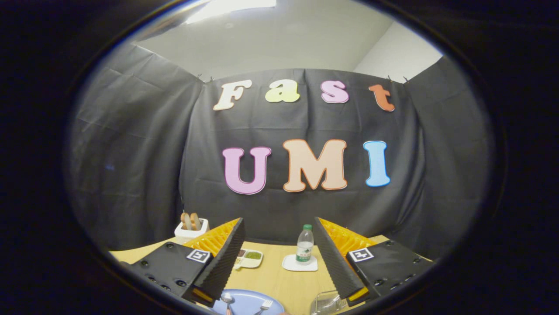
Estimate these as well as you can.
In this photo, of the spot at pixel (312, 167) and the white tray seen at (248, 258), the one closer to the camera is the white tray seen at (248, 258).
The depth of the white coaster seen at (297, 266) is 418 millimetres.
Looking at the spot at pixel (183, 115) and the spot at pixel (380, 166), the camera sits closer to the spot at pixel (380, 166).
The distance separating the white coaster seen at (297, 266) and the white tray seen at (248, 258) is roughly 202 millimetres.
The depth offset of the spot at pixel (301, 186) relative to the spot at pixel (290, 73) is -167 millimetres.
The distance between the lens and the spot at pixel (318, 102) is 820 millimetres.
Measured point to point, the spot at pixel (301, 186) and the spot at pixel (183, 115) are 1014 millimetres apart.
